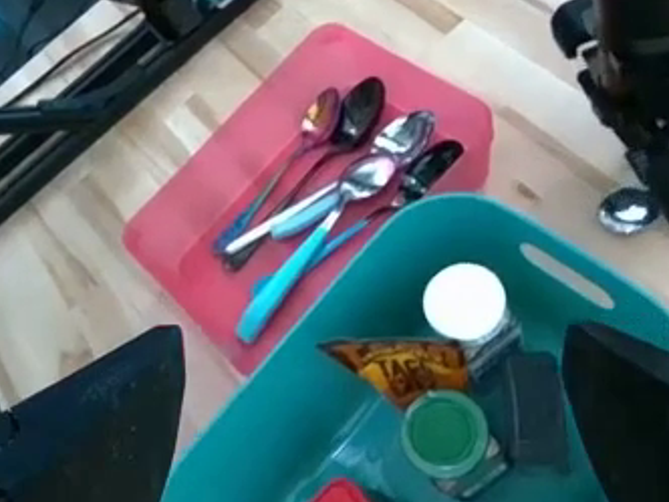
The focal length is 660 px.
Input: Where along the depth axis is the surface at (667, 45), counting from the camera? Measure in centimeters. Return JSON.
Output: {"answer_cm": 33.6}
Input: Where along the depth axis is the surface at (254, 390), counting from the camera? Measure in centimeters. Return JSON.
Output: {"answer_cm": 38.1}
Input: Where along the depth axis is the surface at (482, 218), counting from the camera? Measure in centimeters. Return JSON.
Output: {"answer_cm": 38.6}
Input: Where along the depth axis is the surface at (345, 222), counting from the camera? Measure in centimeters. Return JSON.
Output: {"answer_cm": 53.5}
